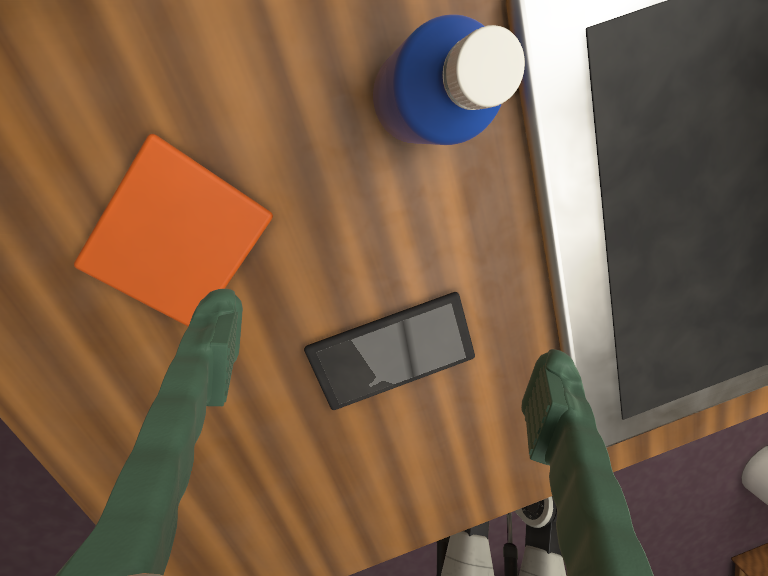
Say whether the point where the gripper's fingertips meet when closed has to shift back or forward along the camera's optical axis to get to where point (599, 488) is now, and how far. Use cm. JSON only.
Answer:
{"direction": "back", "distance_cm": 7.2}

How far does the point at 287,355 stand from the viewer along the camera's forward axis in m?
0.363

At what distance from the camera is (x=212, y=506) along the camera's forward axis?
0.408 meters

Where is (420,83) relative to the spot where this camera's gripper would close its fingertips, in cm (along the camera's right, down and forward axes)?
(1.8, -13.5, 3.4)

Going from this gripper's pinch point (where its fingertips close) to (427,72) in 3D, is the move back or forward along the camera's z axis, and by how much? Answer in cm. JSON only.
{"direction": "forward", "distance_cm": 3.0}

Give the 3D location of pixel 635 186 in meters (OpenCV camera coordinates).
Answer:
(0.213, -0.086, 0.338)

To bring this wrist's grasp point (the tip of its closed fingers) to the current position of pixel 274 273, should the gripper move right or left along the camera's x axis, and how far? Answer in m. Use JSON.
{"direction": "left", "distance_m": 0.093}

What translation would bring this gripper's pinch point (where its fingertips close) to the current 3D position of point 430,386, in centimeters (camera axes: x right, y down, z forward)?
(4.5, 7.1, 22.6)

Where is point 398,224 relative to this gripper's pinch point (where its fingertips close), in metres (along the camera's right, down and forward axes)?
(0.011, -0.082, 0.163)

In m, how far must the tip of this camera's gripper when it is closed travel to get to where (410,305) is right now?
0.193

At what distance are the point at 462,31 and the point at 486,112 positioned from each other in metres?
0.041

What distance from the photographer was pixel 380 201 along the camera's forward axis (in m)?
0.328

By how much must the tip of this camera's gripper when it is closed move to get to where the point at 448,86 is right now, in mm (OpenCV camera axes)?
(29, -122, 12)

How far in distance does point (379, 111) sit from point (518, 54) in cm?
12.7

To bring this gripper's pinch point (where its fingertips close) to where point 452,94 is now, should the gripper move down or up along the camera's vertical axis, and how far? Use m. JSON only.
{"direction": "up", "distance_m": 0.119}

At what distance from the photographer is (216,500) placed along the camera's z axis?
406 millimetres

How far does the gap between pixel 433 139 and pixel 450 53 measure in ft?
0.164

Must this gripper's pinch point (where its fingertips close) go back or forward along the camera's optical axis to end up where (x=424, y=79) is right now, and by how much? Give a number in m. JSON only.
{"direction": "forward", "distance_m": 0.032}

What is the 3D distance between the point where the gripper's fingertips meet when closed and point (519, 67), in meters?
0.138

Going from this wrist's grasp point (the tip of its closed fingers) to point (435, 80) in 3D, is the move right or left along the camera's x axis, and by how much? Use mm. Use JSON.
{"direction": "right", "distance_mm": 25}
